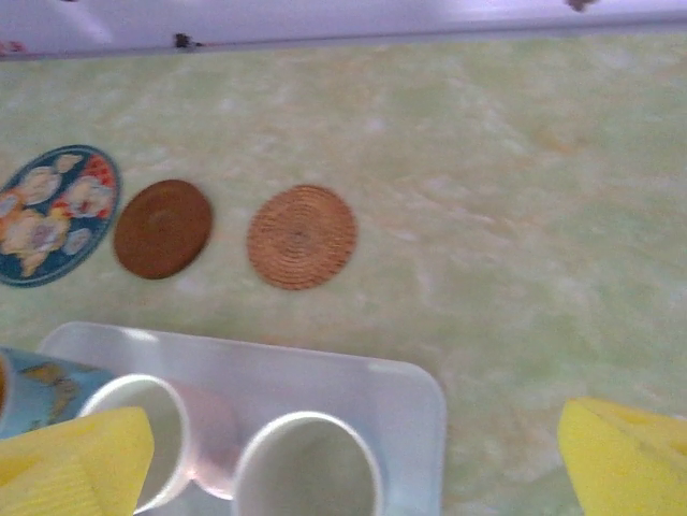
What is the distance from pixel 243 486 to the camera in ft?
0.760

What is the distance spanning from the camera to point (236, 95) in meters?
0.491

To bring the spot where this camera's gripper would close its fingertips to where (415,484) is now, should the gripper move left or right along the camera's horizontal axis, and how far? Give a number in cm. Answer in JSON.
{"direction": "right", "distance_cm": 4.9}

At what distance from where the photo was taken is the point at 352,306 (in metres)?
0.366

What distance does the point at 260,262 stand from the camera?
1.299 feet

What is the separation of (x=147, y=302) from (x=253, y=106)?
0.803 ft

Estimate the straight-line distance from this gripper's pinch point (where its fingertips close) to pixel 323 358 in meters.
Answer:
0.262

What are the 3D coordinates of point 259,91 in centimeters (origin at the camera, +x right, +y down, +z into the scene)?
(-10.2, -19.4, 48.5)

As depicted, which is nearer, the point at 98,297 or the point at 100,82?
the point at 98,297

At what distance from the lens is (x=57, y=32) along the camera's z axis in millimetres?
586

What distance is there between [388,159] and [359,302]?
5.83 inches

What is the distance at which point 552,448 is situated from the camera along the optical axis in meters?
0.296

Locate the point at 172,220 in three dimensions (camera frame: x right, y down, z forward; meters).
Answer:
(-0.180, -0.039, 0.429)

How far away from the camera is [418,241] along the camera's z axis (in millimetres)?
376

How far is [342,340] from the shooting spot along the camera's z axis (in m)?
0.356

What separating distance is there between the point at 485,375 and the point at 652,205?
0.661 feet

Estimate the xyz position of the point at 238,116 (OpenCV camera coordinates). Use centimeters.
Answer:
(-12.3, -16.2, 47.7)

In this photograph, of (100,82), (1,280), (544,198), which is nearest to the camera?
(544,198)

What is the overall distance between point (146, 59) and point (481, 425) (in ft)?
1.919

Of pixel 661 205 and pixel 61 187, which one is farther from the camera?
pixel 61 187

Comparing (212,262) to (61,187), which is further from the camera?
(61,187)

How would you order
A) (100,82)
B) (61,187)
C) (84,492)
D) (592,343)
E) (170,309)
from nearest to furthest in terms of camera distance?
(84,492) → (592,343) → (170,309) → (61,187) → (100,82)

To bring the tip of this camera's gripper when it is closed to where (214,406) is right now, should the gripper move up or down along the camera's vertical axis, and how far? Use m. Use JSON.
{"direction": "down", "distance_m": 0.073}

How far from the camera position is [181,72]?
1.723ft

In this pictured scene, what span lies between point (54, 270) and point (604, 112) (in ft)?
1.897

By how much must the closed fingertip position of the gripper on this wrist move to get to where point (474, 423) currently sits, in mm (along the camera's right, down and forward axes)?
(95, 87, 220)

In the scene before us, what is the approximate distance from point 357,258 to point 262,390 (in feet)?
0.462
